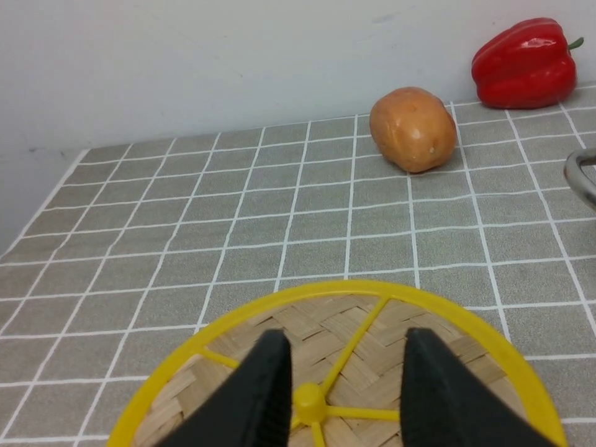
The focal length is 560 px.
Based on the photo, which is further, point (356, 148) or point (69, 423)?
point (356, 148)

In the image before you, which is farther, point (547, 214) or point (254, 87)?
point (254, 87)

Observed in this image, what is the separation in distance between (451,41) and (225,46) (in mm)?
205

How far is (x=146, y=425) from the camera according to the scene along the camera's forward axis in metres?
0.288

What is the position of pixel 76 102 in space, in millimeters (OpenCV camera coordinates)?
(-217, -119, 571)

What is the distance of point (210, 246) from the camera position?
0.423 m

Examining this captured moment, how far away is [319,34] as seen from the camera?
50.8 centimetres

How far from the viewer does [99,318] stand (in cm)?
38.4

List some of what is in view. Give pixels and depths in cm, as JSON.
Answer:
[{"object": "lid", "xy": [493, 347], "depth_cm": 27.9}, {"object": "central knob", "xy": [309, 397], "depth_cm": 25.0}]

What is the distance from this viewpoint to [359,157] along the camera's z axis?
485 mm

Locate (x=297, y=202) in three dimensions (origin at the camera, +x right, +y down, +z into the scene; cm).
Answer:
(-0.1, -1.7, 45.0)

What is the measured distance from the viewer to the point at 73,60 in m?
0.543

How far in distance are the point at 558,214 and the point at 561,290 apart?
7.4 centimetres

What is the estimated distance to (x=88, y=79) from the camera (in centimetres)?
55.5

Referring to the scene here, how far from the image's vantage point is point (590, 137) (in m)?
0.442

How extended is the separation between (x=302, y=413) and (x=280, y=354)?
15.8cm

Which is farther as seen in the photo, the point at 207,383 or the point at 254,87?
the point at 254,87

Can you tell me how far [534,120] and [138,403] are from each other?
0.387 m
